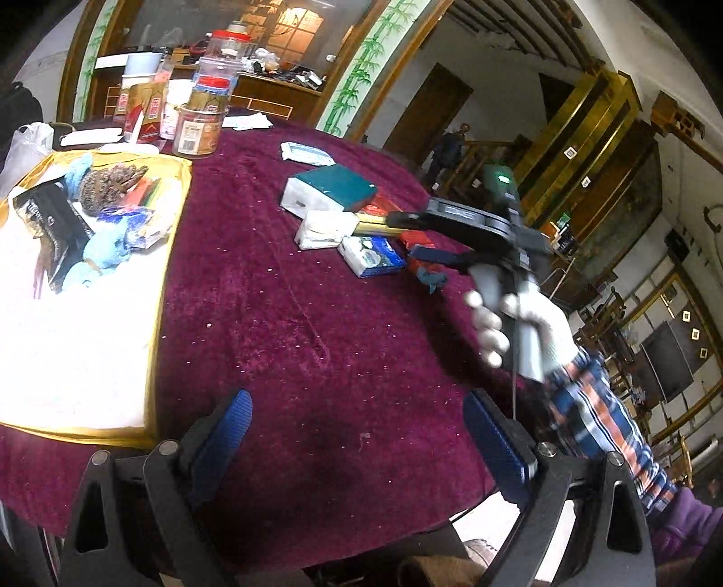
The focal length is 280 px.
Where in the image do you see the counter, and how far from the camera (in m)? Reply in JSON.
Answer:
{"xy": [289, 343], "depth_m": 0.225}

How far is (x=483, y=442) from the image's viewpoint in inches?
3.55

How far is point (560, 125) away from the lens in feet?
4.506

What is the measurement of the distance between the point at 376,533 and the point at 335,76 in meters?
1.492

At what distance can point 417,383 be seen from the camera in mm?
262

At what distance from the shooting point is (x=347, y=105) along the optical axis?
118.1cm

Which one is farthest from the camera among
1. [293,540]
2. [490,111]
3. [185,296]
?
[490,111]

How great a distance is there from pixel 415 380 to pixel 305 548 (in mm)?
183

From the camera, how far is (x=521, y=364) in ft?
0.720

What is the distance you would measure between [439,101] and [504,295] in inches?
194.61

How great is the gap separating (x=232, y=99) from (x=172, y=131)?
833 millimetres

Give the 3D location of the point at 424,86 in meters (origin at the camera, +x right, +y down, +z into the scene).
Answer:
(1.100, -3.663, 3.316)

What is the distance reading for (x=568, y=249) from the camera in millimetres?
2222

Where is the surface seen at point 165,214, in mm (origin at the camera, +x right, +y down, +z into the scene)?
(-172, -87, 195)

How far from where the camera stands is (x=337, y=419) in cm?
20.0

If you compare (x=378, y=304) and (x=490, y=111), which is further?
(x=490, y=111)

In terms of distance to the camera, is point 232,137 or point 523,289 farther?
point 232,137

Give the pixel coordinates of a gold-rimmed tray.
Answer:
(113,331)

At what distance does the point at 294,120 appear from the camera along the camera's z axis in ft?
3.514
